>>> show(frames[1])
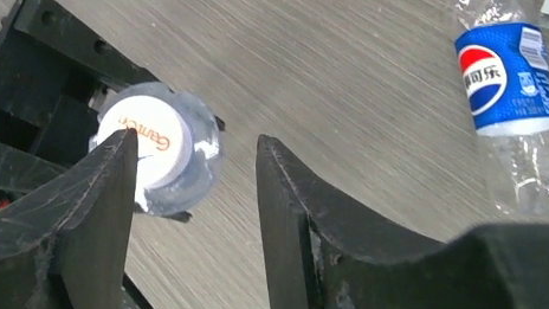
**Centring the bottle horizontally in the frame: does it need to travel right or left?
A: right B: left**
B

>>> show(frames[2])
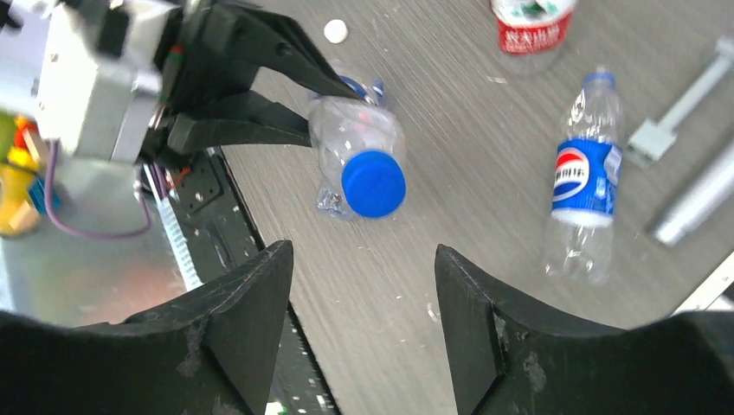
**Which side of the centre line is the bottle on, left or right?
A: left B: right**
B

